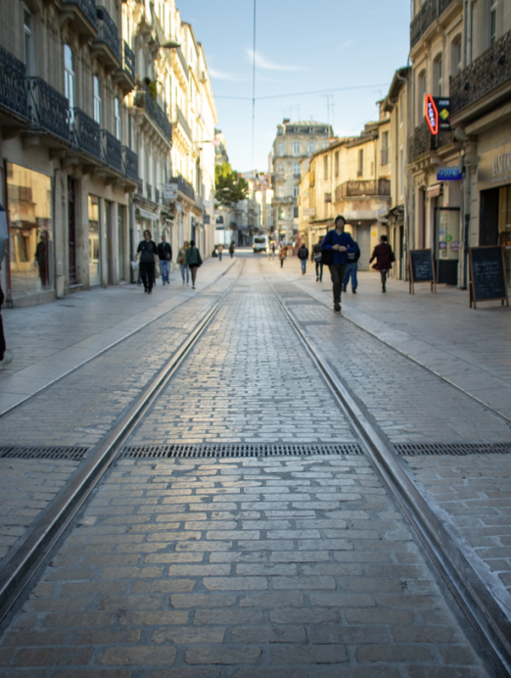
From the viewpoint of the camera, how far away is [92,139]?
20148 mm

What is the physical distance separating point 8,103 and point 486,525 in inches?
516

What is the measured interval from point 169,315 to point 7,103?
538cm

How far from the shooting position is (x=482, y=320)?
1177 centimetres

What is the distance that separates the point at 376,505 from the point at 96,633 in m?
1.69

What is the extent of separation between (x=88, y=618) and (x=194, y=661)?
1.62 ft

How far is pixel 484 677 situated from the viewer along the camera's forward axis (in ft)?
7.27

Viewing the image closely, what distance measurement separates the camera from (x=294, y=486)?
12.7 ft

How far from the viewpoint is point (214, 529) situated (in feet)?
10.8

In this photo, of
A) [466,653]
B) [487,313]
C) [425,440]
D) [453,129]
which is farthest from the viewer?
[453,129]

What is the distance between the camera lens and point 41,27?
1668 centimetres

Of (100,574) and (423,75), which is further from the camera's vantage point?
(423,75)

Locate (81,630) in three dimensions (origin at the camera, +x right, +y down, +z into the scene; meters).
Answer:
(-0.64, 1.07, 2.47)

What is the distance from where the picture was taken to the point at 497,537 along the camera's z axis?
3145mm

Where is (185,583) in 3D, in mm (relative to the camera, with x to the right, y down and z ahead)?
(-291, 1014, 2792)

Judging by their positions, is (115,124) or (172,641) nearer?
(172,641)

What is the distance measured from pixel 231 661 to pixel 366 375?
16.6ft

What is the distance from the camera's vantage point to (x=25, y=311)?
14.4 m

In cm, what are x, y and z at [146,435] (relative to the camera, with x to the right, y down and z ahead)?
(-81, 72, 498)

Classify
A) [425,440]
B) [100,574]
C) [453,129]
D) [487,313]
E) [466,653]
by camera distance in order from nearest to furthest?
[466,653] → [100,574] → [425,440] → [487,313] → [453,129]

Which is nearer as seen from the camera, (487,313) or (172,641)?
(172,641)

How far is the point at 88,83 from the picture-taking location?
2108cm

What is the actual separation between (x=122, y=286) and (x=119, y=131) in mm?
6511
